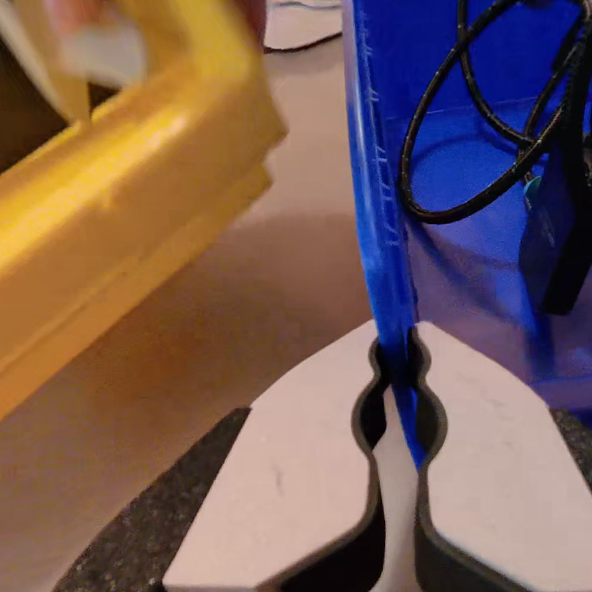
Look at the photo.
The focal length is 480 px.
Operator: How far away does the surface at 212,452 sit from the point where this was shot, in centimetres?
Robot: 8.6 cm
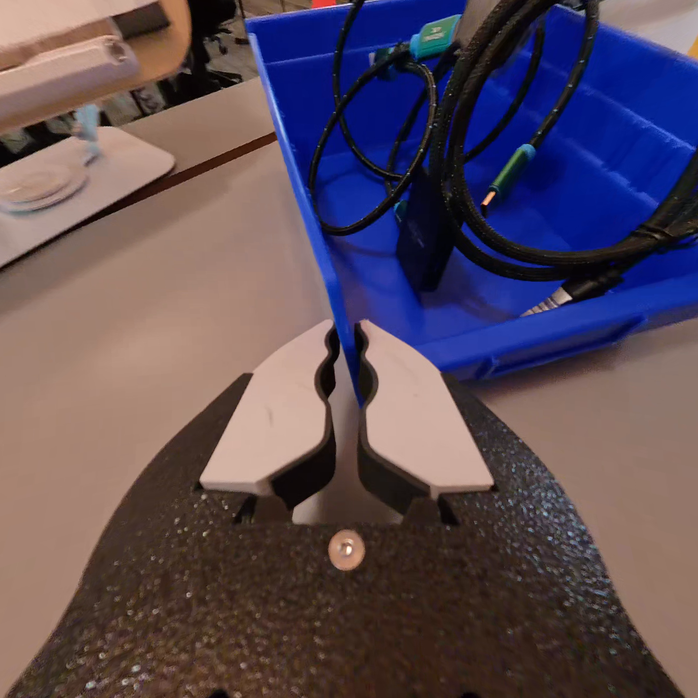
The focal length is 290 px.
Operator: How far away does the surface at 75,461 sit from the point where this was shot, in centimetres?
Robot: 16.6 cm
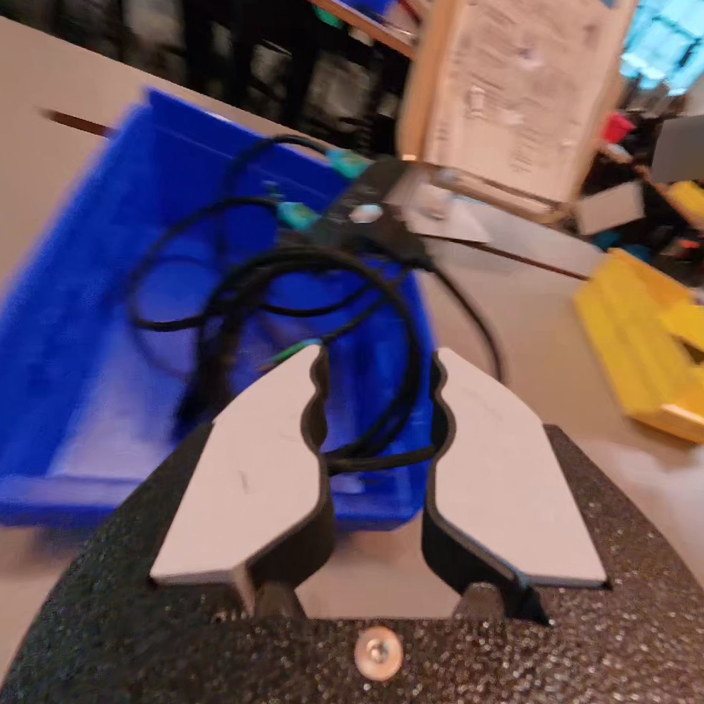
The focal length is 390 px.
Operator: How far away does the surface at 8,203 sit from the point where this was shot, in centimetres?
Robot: 32.7 cm
